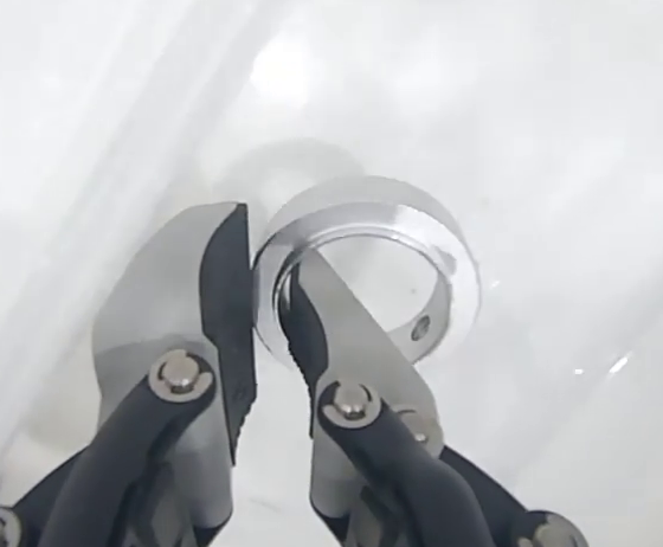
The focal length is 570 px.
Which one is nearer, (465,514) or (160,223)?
(465,514)

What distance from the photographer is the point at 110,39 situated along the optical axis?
13.0 centimetres

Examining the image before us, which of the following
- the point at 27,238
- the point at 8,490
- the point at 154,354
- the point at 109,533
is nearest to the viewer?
the point at 109,533

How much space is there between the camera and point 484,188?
178 mm

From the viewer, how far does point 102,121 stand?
0.449 ft

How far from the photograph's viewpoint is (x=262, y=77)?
0.146 meters

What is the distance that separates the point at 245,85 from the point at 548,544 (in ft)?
0.388

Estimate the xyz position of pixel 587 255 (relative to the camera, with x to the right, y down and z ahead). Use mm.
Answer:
(82, -6, 198)

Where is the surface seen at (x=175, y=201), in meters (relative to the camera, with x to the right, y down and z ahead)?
(-0.042, -0.020, 0.151)

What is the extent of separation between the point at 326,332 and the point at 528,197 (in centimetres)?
10.2

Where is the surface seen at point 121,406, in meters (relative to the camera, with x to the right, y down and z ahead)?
(-0.032, 0.021, 0.085)

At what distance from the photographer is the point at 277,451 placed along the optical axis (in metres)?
0.192

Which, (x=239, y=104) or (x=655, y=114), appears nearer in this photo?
(x=239, y=104)

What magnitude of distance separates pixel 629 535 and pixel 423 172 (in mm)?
188

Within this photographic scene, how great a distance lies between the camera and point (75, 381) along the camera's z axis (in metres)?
0.162

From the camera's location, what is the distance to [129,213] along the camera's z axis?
0.148 metres

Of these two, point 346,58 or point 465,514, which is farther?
point 346,58

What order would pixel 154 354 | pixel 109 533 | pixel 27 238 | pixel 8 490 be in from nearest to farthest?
1. pixel 109 533
2. pixel 154 354
3. pixel 27 238
4. pixel 8 490

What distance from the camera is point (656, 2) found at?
171mm

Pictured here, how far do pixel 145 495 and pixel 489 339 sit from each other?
0.146 meters

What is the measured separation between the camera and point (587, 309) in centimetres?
20.6

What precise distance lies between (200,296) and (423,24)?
99 mm

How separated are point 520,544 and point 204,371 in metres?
0.050
